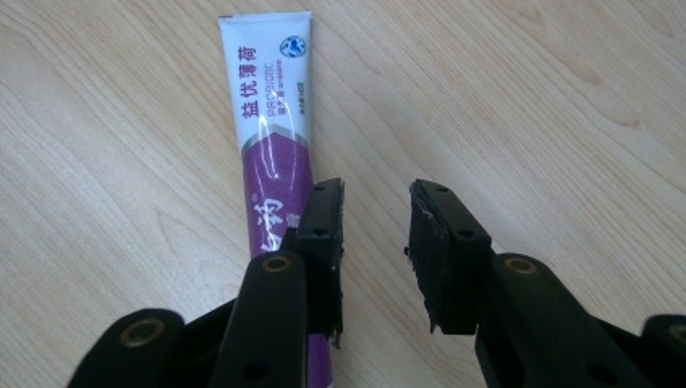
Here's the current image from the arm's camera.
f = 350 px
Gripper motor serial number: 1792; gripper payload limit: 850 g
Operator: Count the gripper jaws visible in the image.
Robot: There are two gripper jaws.
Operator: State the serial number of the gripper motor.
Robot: 1792
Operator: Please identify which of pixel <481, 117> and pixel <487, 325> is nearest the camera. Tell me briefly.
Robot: That's pixel <487, 325>.
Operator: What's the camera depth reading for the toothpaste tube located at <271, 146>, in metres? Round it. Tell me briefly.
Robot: It's about 0.15 m away.
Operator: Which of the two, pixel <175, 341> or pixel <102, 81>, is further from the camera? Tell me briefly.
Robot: Pixel <102, 81> is the farther one.
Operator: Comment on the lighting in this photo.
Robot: Soft and fairly even, slightly dim
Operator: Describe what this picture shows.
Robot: A white and purple tube with Chinese lettering lies on a light wood-grain surface, partly hidden behind one of the two black gripper jaws.
